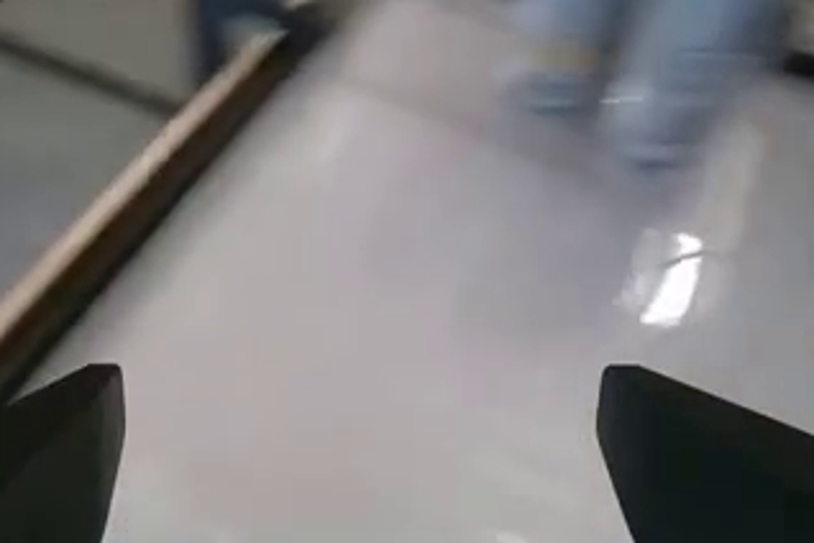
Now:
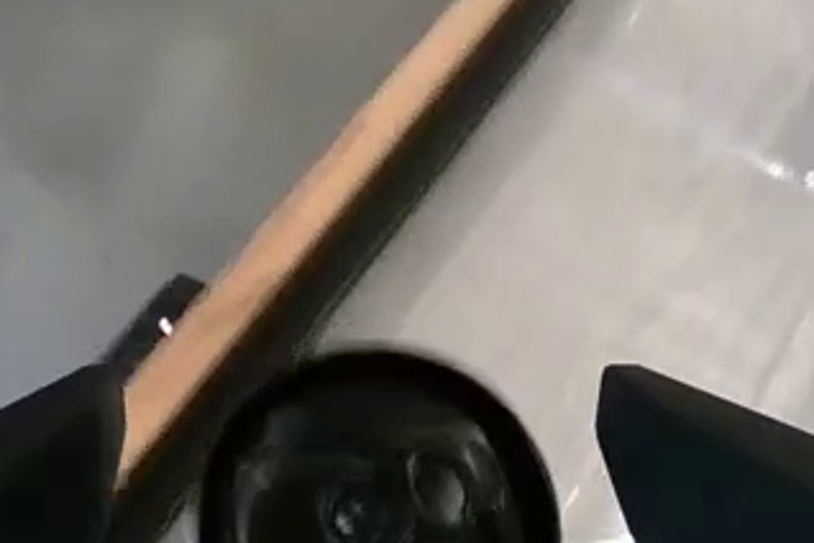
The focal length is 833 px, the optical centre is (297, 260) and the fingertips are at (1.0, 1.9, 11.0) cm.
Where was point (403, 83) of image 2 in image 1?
[85, 218]
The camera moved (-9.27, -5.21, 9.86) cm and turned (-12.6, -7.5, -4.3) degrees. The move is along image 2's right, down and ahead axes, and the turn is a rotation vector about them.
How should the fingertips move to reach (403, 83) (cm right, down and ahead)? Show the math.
Match in image 1: (85, 218)
Lens distortion: small
Corrected for the turn = (85, 218) rotated by (12.6, 7.5, 4.3) degrees = (203, 20)
Shift in x = 203 - 403 = -200 px
Pixels from centre = 203 - 297 = -94 px
Depth = (focal length · move right - pixels from centre · move ahead) / shift = (833 · (-9.27) - (-94) · 9.86) / (-200) = (-7721.91 - (-926.84)) / (-200) = -6795.07 / (-200) = 34.0 cm
Right of the camera = (x - centre x) · depth / focal length = (403 - 297) · 34.0 / 833 = 4.3 cm
Down from the camera = (y - centre y) · depth / focal length = (83 - 260) · 34.0 / 833 = -7.2 cm
From the fingertips = (right, down, depth) - fingertips = (4.3, -7.2, 34.0) - (1.0, 1.9, 11.0) = (3.3, -9.1, 23.0) cm
Would closing now pinch that exact spot? no
